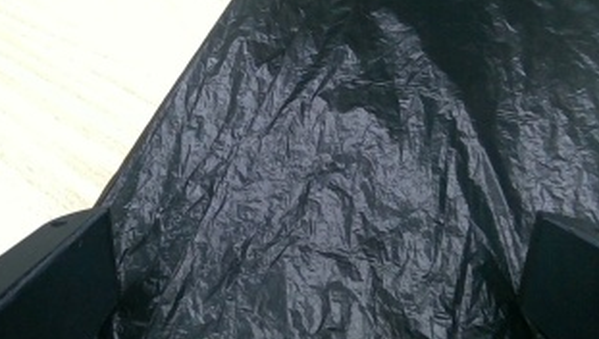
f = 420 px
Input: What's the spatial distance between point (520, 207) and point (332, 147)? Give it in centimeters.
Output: 5.2 cm
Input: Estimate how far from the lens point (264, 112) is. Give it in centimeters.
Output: 12.5 cm
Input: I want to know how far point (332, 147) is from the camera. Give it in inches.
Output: 4.8 in
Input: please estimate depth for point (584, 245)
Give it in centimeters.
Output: 7.2 cm
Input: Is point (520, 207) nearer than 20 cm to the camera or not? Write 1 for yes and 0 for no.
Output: 1
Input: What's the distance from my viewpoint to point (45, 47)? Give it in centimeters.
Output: 13.2 cm
